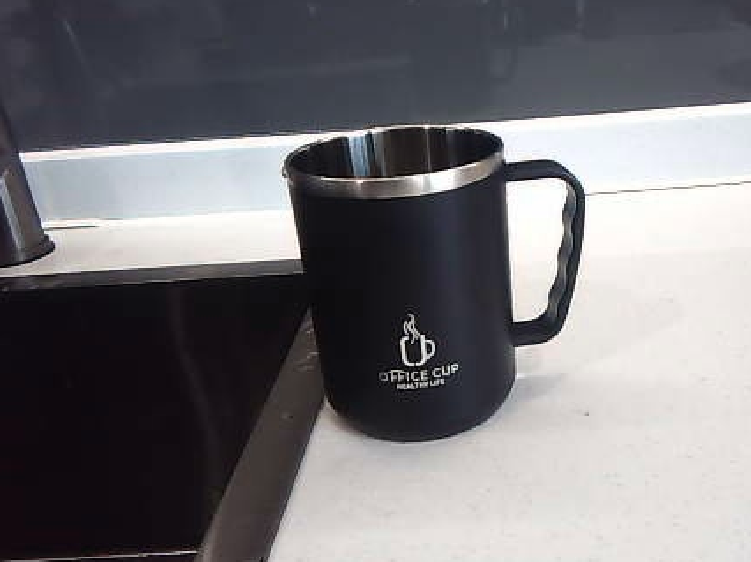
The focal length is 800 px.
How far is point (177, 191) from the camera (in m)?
0.601
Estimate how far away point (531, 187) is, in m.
0.600
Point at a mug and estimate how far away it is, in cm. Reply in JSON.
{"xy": [399, 210], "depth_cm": 27.7}
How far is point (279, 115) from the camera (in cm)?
59.3
